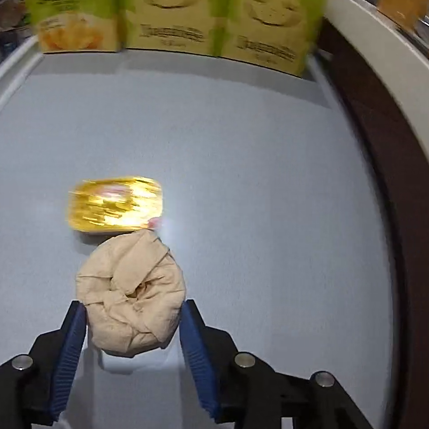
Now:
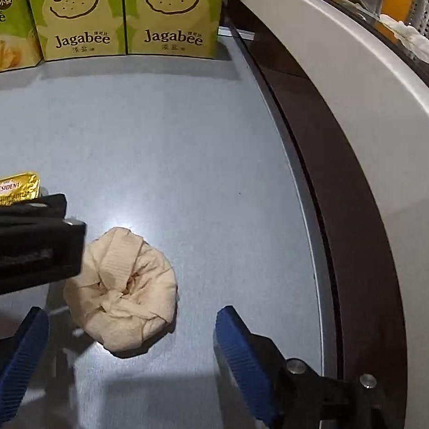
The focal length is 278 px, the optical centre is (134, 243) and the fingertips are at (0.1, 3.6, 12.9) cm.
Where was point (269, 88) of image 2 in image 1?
[356, 120]
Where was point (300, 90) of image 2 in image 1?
[387, 129]
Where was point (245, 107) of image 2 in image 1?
[329, 135]
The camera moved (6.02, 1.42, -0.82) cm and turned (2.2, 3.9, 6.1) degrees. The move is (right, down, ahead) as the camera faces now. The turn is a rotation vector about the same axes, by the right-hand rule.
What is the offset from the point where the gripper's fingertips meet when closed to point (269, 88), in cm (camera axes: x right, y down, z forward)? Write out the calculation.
In image 1: (356, 120)
Lens distortion: too large to triangulate
Estimated depth ≈ 22.5 cm
Right of the camera ≈ 13.8 cm
Down from the camera ≈ -15.8 cm
Offset = (right, down, depth) − fingertips = (13.8, -15.8, 22.5) − (0.1, 3.6, 12.9) = (13.7, -19.4, 9.6) cm
Would closing now pinch that exact spot? no
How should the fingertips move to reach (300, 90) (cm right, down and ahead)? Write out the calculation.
In image 1: (387, 129)
Lens distortion: too large to triangulate
Estimated depth ≈ 13.7 cm
Right of the camera ≈ 10.9 cm
Down from the camera ≈ -10.0 cm
Offset = (right, down, depth) − fingertips = (10.9, -10.0, 13.7) − (0.1, 3.6, 12.9) = (10.8, -13.6, 0.8) cm
Would closing now pinch that exact spot? no
